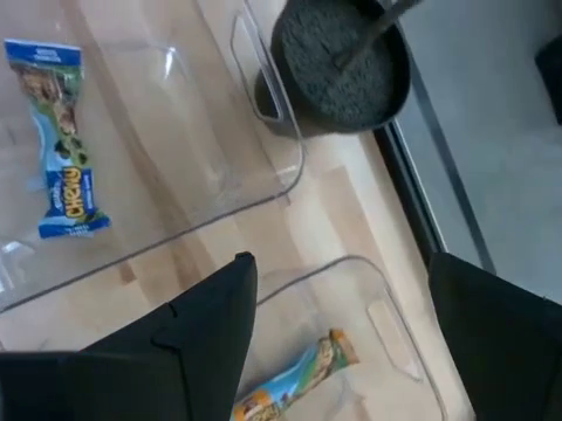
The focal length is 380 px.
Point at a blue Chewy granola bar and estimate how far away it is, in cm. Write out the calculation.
Position in the image: (46, 63)
Edges: (41, 42), (75, 236)
Size in pixels = sqrt((75 - 41)**2 + (236 - 42)**2) = 197 px
True size ~ 13.1 cm
Depth = focal length * true size / size in pixels = 380 * 13.1 / 197 = 25.3 cm
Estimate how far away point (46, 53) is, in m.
0.254
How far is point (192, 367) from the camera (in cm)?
6.1
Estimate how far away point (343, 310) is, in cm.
36.9
